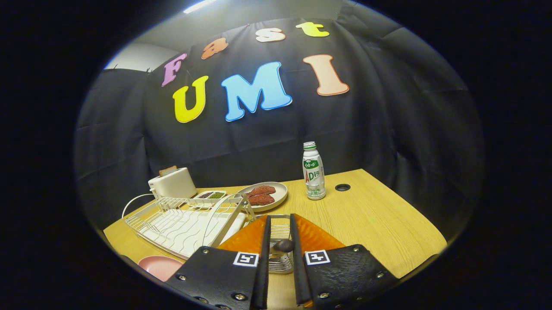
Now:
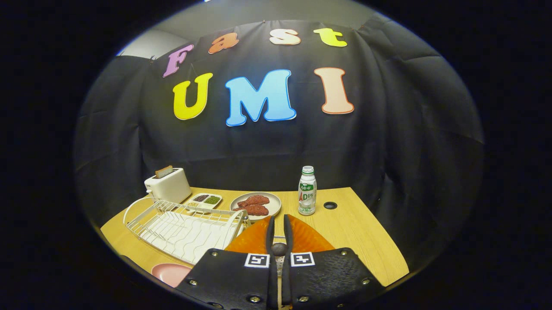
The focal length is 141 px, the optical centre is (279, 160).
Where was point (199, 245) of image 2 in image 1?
[199, 239]
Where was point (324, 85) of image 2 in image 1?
[314, 71]
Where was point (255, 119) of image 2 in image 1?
[253, 110]
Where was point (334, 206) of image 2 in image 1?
[347, 187]
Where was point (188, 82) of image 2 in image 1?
[186, 87]
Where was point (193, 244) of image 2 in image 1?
[193, 238]
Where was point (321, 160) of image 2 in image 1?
[326, 143]
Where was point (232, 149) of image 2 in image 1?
[234, 143]
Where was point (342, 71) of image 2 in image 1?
[330, 57]
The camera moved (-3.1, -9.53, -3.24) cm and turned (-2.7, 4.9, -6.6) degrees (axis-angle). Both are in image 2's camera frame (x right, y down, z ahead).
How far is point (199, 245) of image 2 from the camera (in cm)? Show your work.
Match in image 1: (199, 239)
Lens distortion: too large to triangulate
Depth by eye ≈ 29.2 cm
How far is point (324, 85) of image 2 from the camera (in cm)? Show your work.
Match in image 1: (314, 71)
Lens distortion: too large to triangulate
Depth by eye ≈ 57.5 cm
